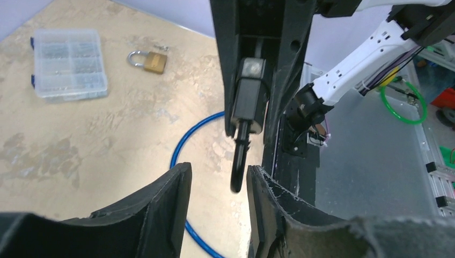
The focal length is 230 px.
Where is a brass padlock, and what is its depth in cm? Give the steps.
Position in the image: (154, 64)
Opposite edges: (128, 55), (164, 65)
Size in pixels = √((164 − 128)² + (65 − 55)²) = 37 px
Real size ≈ 10.7 cm
Depth = focal length × real size / size in pixels = 230 × 10.7 / 37 = 66.5 cm
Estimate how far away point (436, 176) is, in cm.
72.2
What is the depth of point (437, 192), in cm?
69.3
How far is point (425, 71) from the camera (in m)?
1.262
